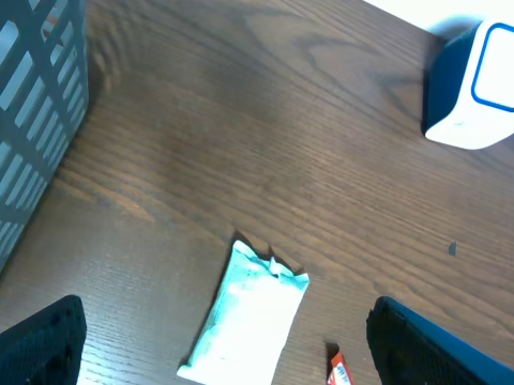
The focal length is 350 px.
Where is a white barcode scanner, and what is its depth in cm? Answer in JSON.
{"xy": [482, 71], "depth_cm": 36.7}
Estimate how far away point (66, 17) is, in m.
0.175
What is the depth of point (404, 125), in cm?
42.1
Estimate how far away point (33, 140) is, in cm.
19.7
